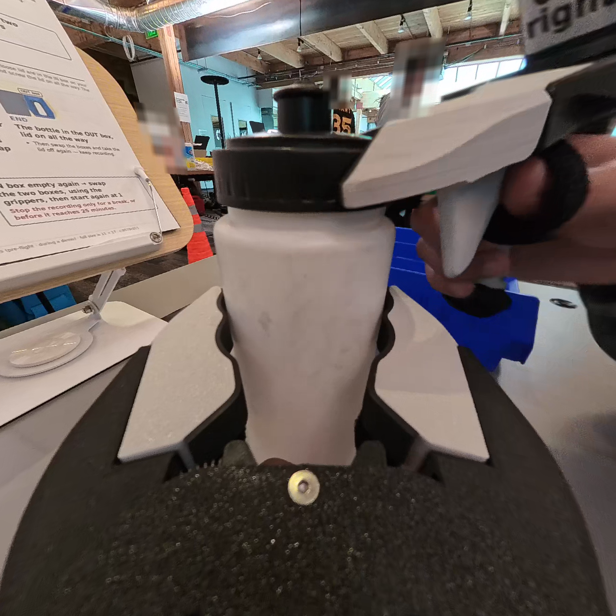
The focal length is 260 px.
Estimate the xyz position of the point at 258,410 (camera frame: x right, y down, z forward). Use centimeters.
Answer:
(-2.3, 4.7, 11.7)

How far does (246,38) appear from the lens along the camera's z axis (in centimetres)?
391.7

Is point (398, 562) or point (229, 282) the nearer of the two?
point (398, 562)

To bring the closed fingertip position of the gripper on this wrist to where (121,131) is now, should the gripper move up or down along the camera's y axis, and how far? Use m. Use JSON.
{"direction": "up", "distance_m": 0.190}

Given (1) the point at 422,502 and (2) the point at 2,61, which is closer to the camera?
(1) the point at 422,502

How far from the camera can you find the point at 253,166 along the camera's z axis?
0.232 feet

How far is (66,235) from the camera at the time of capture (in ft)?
0.75

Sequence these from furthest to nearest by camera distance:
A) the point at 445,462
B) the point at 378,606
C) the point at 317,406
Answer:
the point at 317,406
the point at 445,462
the point at 378,606

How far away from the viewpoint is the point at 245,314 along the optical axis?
9.5 cm

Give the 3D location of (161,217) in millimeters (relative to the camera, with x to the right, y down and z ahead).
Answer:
(-171, -106, 302)

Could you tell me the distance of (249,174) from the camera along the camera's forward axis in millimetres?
72

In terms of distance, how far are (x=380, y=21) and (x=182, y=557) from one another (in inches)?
292.62

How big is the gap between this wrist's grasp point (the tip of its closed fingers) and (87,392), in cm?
26.5

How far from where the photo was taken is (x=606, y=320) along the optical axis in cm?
16.2

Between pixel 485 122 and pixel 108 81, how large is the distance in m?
0.42

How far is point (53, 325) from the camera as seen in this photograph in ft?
1.15

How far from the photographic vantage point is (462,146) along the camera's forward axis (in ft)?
0.21

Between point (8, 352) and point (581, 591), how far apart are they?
467mm

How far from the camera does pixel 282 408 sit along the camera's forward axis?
0.11 m

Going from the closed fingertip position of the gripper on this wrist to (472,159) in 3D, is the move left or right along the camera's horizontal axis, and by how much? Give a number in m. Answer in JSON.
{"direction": "right", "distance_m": 0.043}

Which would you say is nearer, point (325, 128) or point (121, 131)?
point (325, 128)

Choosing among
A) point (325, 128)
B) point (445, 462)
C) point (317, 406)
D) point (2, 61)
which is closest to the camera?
point (445, 462)

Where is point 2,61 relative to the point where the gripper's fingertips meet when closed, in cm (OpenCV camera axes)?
(-26.5, -20.5, 8.2)

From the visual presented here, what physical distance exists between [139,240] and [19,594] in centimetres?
27.6

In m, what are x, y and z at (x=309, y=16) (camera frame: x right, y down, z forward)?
(0.015, -3.875, 3.440)

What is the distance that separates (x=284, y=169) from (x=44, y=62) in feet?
1.21

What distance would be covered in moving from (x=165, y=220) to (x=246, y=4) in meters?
5.40
